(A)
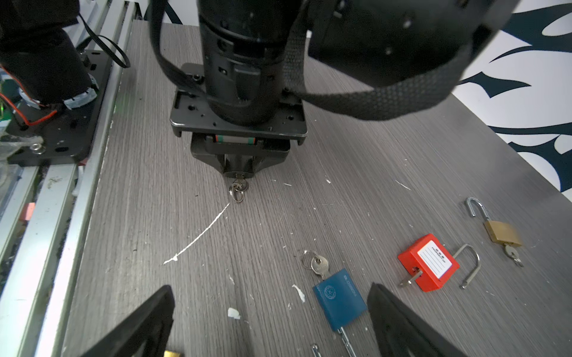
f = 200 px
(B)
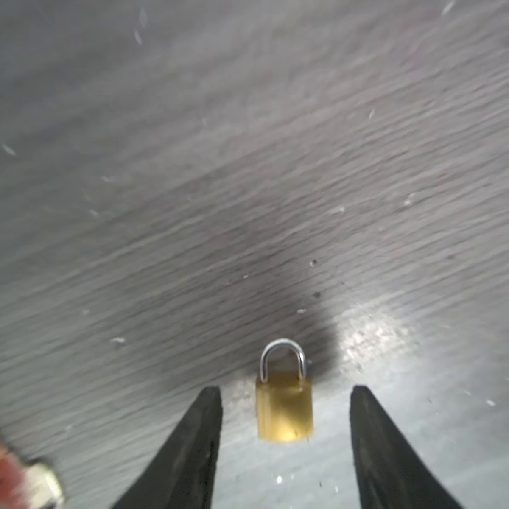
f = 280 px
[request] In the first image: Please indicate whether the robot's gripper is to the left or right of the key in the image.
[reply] Left.
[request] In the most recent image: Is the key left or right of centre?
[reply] Left.
